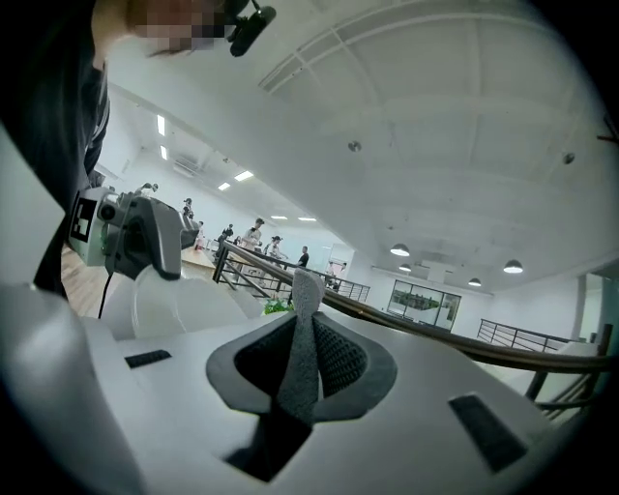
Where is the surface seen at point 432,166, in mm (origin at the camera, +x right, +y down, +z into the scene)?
(2558, -1518, 2208)

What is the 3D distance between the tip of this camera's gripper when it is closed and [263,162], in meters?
2.518

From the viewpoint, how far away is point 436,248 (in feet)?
15.967

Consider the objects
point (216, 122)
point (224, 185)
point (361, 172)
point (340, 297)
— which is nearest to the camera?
point (340, 297)

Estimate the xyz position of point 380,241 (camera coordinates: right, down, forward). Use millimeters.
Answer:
(3287, -33, 6035)

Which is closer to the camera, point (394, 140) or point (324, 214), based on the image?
point (394, 140)

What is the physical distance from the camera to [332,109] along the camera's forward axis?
1.976 m

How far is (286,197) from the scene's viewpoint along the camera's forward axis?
2.680 metres

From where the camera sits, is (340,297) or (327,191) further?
(327,191)

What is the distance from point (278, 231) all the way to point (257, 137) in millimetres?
5217

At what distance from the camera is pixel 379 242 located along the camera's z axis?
19.550 ft

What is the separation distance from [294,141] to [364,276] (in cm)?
577.6

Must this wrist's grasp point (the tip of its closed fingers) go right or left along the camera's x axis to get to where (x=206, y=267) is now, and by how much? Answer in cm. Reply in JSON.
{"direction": "left", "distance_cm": 101.7}

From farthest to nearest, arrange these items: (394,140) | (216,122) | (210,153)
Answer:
(210,153) → (394,140) → (216,122)

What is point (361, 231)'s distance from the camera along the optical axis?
4720 millimetres

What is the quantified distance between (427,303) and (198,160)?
1162.2cm

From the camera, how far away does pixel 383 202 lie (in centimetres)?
389.3

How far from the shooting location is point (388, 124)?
6.163 feet

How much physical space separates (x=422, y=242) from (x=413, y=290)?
2571 mm

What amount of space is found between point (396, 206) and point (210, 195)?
7.169 m

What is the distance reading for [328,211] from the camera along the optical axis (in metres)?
3.458

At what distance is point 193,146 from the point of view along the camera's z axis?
375.7 cm

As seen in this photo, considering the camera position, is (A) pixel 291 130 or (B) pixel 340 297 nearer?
(B) pixel 340 297

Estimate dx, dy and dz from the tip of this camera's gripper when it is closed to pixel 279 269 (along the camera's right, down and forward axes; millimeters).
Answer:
(-201, 159, 1005)

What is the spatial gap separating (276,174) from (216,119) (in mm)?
1256

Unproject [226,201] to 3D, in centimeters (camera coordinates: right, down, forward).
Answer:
(-365.2, -186.7, 616.6)

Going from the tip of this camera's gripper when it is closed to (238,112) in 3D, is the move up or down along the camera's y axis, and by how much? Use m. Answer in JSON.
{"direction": "up", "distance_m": 1.925}
